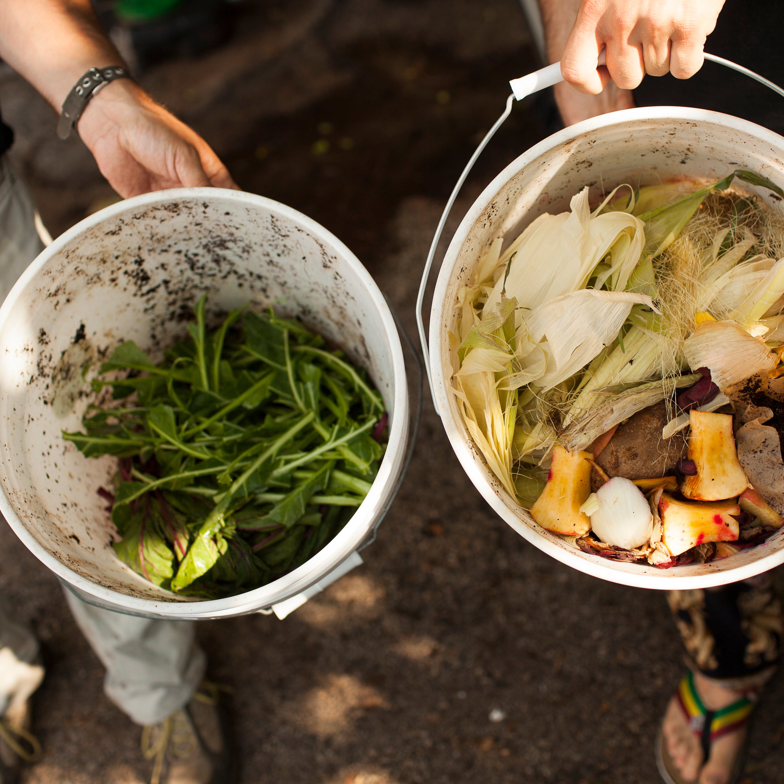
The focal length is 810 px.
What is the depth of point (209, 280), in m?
0.678
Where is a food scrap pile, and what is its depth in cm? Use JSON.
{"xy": [666, 368], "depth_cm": 55.1}
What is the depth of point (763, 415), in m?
0.531
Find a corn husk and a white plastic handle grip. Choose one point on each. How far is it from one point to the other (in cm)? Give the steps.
Corn husk: at (564, 252), depth ≈ 54.8 cm
White plastic handle grip: at (541, 79), depth ≈ 48.7 cm
Difference across the image ≈ 9.8 cm
Depth difference = 54.8 − 48.7 = 6.1 cm
Distance = √(difference across the image² + depth difference²) = √(9.8² + 6.1²) = 11.5 cm
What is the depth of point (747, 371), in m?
0.534
